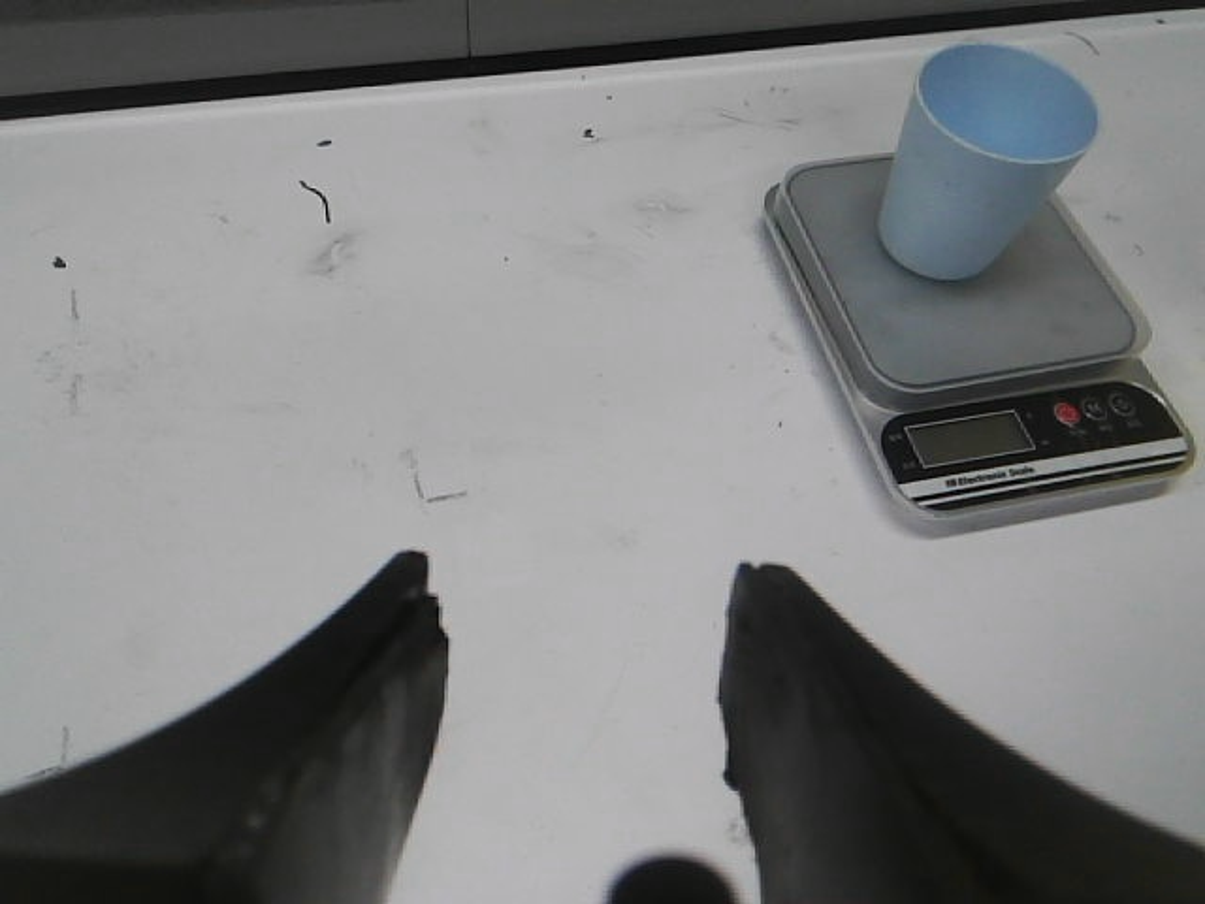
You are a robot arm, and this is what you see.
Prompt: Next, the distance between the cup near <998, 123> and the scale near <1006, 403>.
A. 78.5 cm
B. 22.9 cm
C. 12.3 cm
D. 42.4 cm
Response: C

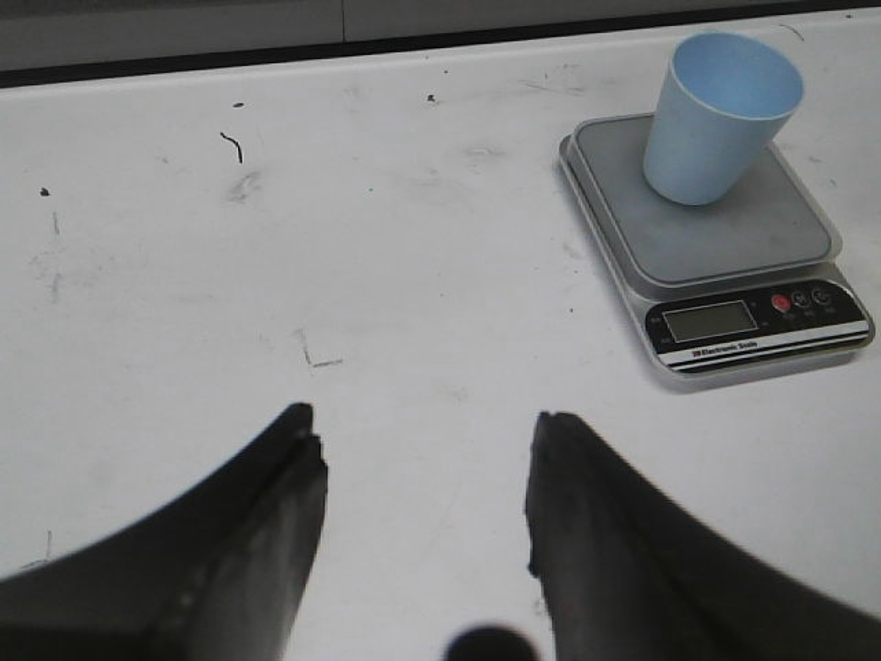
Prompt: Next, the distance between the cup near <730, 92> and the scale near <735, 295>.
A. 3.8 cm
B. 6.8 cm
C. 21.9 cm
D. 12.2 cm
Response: D

